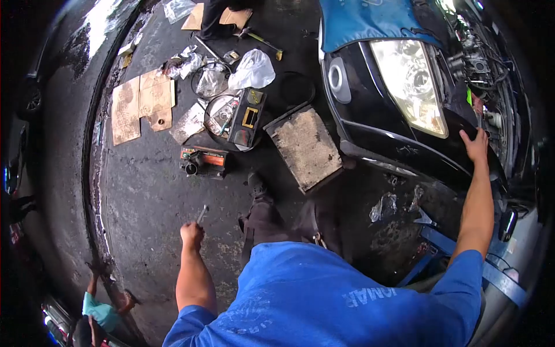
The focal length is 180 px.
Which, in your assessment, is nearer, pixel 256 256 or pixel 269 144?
pixel 256 256

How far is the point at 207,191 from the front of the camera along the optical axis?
1.256 m

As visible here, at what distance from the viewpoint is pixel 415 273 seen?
1.620m

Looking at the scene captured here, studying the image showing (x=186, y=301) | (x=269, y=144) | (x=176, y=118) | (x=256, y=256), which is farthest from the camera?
(x=269, y=144)

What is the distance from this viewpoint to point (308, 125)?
105.7 centimetres

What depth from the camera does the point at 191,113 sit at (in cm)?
109.3

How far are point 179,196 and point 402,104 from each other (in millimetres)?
1456

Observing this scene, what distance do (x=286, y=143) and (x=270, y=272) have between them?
2.748 feet

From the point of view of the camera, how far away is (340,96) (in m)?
0.607

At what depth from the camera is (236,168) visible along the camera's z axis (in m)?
1.262

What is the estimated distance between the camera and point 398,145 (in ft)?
2.343

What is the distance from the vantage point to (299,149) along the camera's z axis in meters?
1.066

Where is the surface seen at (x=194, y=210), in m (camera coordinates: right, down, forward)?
(-0.646, 0.222, 1.261)

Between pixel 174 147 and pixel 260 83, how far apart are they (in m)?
0.750

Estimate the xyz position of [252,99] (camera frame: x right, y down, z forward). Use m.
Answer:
(-0.156, -0.494, 0.992)

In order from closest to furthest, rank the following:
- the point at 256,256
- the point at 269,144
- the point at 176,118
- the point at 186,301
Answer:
the point at 186,301
the point at 256,256
the point at 176,118
the point at 269,144

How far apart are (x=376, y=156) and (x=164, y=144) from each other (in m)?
1.398

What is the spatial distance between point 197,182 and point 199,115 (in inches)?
19.19

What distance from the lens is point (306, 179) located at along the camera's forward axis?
1.103 meters

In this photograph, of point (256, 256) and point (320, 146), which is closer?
point (256, 256)

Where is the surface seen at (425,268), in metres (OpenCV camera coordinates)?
(2.052, 1.205, 1.607)

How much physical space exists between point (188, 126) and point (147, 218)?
2.911ft
